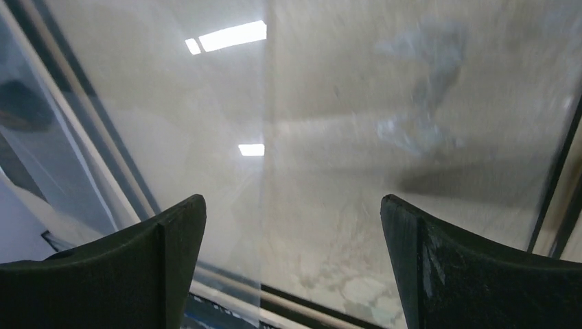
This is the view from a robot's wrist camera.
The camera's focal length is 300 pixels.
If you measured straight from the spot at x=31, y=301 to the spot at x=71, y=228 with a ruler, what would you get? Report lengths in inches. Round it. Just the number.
24
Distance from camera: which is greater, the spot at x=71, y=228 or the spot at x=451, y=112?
spot at x=71, y=228
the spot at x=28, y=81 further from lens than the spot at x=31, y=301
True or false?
true
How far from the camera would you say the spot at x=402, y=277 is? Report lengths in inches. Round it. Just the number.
5
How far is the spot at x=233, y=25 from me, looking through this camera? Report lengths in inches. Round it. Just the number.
6
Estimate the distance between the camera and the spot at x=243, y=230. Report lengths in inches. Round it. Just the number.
10
